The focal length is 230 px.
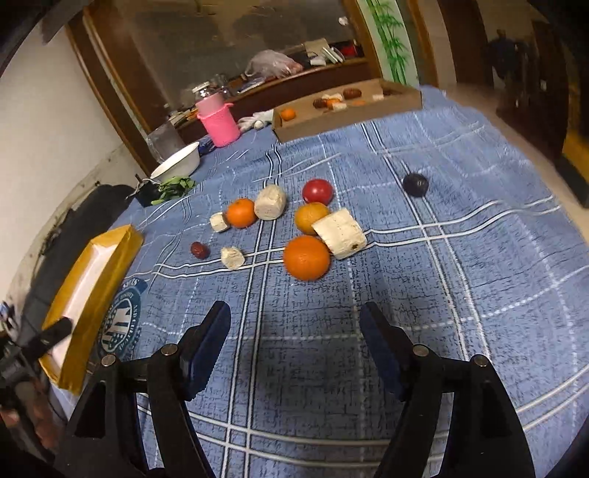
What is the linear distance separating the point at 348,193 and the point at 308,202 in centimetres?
4.4

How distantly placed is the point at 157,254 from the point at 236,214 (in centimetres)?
15.6

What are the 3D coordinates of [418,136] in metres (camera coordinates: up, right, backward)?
(0.153, 0.177, -0.257)

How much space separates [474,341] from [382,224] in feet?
0.407

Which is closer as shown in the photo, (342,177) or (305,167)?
(342,177)

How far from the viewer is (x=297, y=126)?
14.20 inches

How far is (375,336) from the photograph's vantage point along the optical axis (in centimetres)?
8.7

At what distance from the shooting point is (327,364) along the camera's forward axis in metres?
0.125

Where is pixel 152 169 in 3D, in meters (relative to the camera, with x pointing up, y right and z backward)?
(0.528, -0.978, -1.297)

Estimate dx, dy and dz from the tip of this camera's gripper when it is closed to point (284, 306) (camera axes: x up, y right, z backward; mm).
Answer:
(-9, -7, -38)

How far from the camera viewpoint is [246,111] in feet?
2.762

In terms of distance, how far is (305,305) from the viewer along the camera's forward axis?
6.38 inches

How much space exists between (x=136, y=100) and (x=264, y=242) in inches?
54.41

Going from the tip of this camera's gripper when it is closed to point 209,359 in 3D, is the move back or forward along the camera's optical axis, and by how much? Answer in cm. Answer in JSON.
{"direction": "back", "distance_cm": 4.9}

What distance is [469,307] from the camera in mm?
109

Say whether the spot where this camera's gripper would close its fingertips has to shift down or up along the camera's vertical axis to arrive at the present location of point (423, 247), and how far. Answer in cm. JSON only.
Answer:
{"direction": "up", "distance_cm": 3.5}

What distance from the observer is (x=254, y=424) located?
109 mm

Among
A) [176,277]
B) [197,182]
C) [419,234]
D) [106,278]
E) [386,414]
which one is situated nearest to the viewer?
[386,414]

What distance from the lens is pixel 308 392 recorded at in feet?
0.382

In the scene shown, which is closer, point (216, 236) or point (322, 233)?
point (322, 233)

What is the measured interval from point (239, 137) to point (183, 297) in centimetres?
48.3

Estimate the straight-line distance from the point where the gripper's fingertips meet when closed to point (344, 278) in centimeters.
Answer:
5.3

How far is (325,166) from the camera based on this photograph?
276 mm

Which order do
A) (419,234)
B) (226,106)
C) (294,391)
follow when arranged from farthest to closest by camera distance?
(226,106) → (419,234) → (294,391)

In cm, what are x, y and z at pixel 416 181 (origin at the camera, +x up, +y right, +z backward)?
(5.9, 11.5, -18.2)

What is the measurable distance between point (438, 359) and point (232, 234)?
0.773 ft
